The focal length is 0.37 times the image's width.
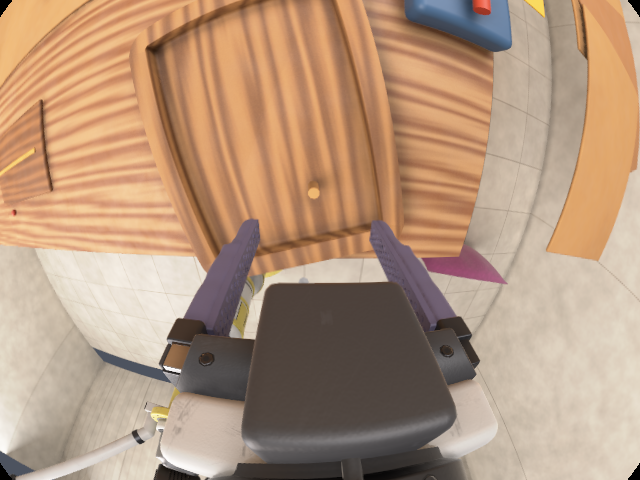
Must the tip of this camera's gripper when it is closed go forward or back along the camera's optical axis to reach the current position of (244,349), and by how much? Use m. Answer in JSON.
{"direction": "back", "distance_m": 0.112}

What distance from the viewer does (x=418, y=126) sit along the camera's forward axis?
237 mm

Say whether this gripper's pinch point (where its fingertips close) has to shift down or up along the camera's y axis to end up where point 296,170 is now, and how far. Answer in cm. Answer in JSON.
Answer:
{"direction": "up", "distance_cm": 7.0}

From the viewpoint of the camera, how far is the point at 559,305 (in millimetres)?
817

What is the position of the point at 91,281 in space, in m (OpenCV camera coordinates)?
(-1.788, 0.325, 1.199)

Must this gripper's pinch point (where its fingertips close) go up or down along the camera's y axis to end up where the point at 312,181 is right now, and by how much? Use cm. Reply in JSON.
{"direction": "up", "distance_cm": 5.8}

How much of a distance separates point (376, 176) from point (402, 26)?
18.9 centimetres

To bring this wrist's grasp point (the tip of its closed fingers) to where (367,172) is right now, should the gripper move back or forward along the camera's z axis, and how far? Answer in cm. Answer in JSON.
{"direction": "forward", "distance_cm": 9.0}

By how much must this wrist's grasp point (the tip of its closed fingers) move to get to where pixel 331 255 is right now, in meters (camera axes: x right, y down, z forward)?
(0.017, 0.026, 0.116)

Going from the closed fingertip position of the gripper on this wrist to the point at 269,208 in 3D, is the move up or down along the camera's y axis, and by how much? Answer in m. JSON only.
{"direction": "up", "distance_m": 0.030}

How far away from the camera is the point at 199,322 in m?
0.072

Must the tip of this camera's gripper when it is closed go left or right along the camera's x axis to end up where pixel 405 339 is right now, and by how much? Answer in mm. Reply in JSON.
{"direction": "right", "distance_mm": 18}

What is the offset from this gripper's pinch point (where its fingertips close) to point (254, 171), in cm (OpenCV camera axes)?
(-7.1, -7.0, 8.3)

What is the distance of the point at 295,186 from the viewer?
0.863 ft

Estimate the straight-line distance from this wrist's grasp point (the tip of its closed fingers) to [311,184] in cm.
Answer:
9.5

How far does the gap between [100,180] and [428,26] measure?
484 millimetres

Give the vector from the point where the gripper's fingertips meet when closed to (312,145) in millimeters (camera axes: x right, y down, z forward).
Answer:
(-5, -95, 73)

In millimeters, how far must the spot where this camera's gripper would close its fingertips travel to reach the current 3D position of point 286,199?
115

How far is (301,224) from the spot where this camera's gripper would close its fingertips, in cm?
12.0

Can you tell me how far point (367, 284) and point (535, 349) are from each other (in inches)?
69.92
